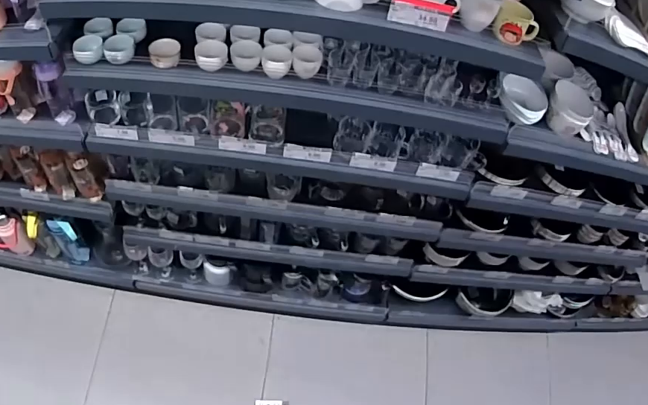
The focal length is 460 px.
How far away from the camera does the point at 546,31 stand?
0.794 metres

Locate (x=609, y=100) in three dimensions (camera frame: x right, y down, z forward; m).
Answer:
(0.812, -0.264, 1.061)

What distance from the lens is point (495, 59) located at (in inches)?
34.72

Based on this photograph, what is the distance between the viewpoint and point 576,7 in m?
0.678

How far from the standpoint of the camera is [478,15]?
0.687m

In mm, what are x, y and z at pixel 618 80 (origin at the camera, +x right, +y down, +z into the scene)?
(849, -316, 1048)

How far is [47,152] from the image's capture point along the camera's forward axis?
102.0cm

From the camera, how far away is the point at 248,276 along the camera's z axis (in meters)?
1.457

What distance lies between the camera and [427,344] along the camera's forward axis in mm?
1692

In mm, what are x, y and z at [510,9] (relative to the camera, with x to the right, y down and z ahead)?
(339, -318, 691)

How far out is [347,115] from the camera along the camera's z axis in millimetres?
980

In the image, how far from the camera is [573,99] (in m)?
0.905
